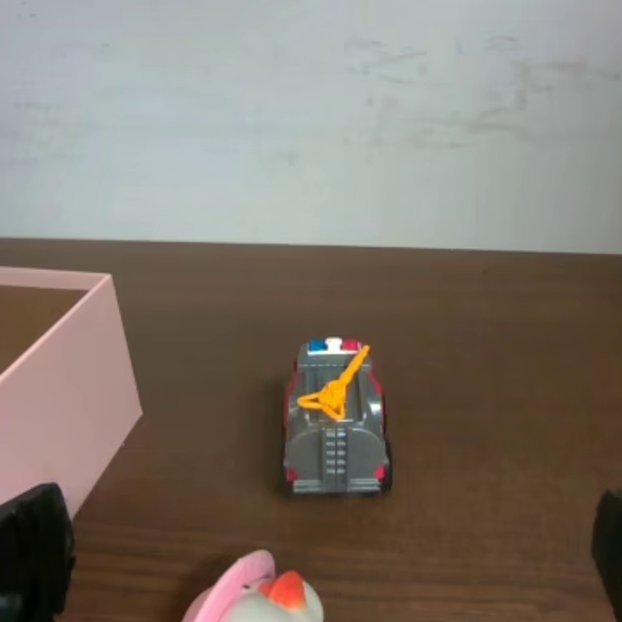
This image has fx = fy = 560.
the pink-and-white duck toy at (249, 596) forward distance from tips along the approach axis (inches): 3.2
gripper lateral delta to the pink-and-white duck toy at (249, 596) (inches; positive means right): -1.4
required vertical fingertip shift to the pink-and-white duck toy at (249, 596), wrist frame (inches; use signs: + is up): -4.9
